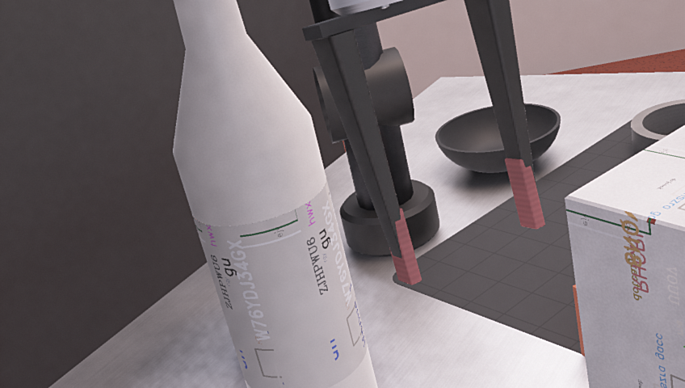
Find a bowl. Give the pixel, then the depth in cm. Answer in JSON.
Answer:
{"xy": [487, 137], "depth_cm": 86.3}

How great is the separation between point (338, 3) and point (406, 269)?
116 mm

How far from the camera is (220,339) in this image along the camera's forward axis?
2.135 ft

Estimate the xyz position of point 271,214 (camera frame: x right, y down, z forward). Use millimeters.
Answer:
(-37, 11, 455)

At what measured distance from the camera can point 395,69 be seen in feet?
2.183

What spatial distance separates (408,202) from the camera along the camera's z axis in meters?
0.710

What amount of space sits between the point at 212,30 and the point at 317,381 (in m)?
0.201

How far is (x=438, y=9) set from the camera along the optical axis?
3.273 m

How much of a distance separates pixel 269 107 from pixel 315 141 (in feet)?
0.125

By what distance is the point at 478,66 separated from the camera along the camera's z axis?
3.353 metres

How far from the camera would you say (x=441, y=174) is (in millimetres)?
833

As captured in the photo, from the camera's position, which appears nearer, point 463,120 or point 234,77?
point 234,77

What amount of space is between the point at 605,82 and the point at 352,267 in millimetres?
415

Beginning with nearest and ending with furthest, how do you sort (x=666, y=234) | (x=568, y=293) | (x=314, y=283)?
(x=666, y=234) < (x=314, y=283) < (x=568, y=293)

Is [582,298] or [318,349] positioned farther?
[318,349]

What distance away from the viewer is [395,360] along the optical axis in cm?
58.0

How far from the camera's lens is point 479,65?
335.1 centimetres

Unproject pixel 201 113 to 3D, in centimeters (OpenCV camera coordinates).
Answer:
(-7.0, -4.0, 44.4)
